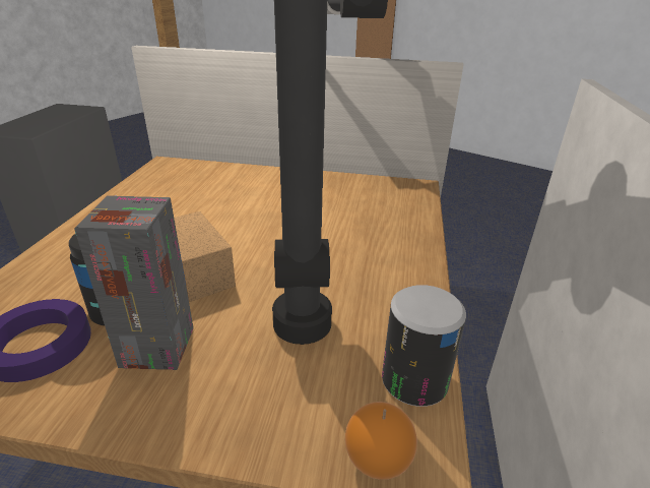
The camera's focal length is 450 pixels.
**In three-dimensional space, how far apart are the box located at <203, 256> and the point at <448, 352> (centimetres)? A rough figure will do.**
approximately 33 cm

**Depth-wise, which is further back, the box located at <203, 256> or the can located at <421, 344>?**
the box

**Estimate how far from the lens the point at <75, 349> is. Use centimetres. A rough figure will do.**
approximately 52 cm

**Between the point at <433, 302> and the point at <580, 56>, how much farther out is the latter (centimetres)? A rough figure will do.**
approximately 195 cm

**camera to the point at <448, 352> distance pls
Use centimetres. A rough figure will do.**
approximately 43 cm

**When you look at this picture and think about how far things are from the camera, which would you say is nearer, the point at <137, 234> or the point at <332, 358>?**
the point at <137, 234>

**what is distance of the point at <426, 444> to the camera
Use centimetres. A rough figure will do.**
approximately 44 cm

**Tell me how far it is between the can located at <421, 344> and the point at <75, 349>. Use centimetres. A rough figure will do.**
approximately 39 cm

